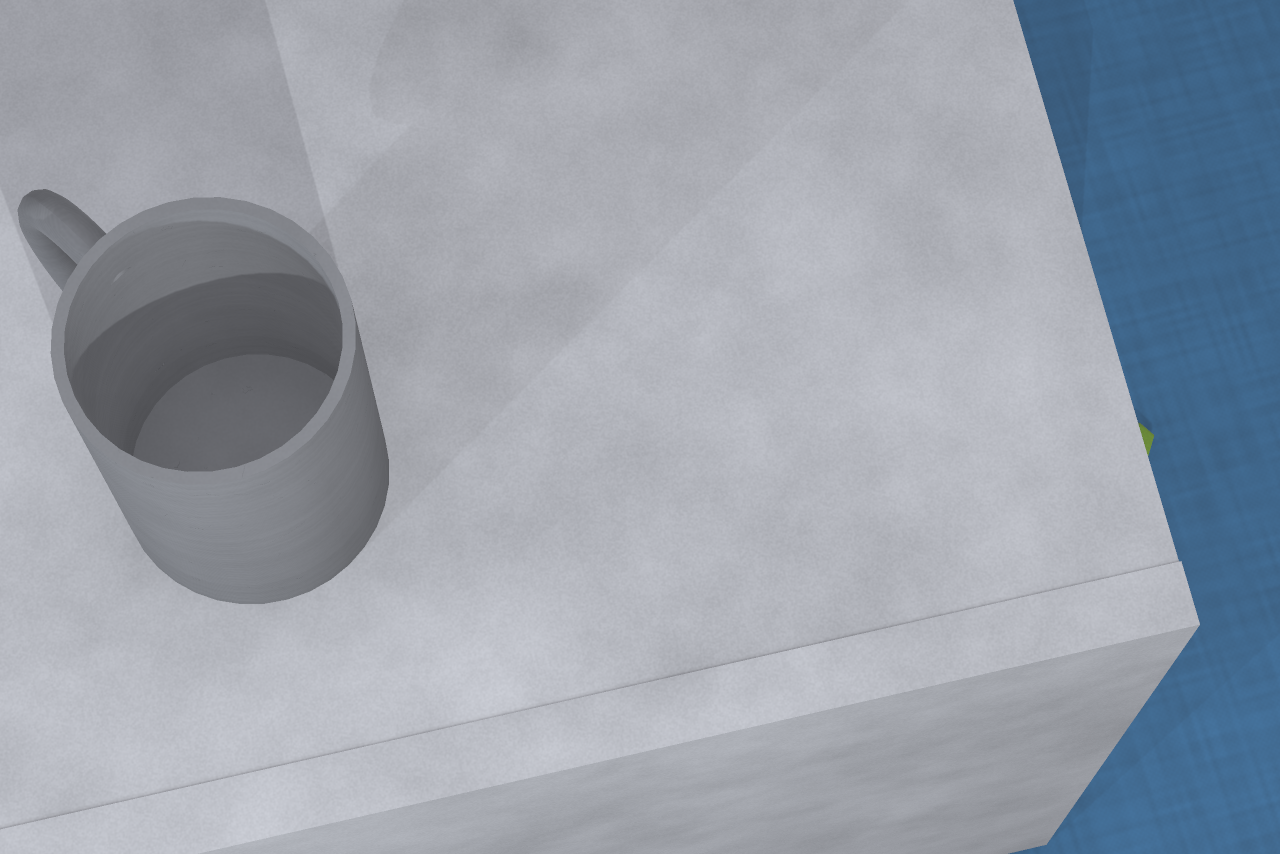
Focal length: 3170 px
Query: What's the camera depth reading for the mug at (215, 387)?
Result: 82.5 cm
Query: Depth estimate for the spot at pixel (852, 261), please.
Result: 84.0 cm
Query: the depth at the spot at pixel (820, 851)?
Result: 100.9 cm
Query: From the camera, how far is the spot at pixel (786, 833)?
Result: 96.2 cm
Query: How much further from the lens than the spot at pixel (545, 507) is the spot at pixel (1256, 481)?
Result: 32.9 cm
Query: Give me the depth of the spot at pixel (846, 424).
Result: 82.7 cm
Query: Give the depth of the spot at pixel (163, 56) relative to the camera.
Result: 85.8 cm
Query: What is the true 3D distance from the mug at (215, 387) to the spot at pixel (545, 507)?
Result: 9.2 cm
